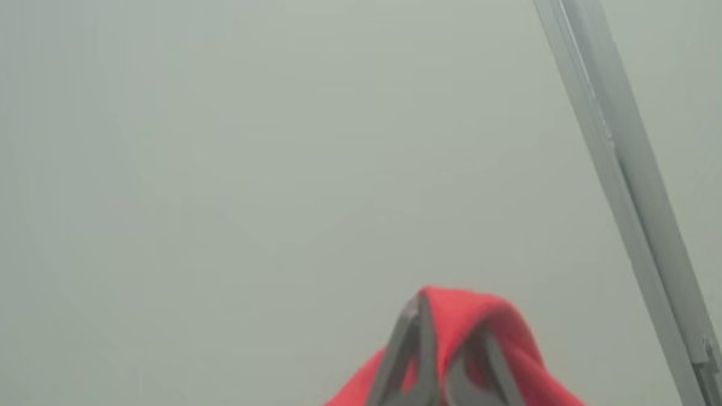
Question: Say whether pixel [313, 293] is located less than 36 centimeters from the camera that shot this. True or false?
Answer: False.

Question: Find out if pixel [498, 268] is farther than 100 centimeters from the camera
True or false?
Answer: False.

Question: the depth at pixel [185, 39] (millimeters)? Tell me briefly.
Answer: From the viewpoint of this photo, pixel [185, 39] is 636 millimeters away.

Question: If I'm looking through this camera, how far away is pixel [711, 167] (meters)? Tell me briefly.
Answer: Pixel [711, 167] has a depth from the camera of 0.66 meters.

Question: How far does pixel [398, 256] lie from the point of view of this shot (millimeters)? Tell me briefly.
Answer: In this image, the depth of pixel [398, 256] is roughly 632 millimeters.

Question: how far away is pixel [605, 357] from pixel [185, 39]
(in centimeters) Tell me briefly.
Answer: The estimated distance from pixel [605, 357] to pixel [185, 39] is 56 centimeters.

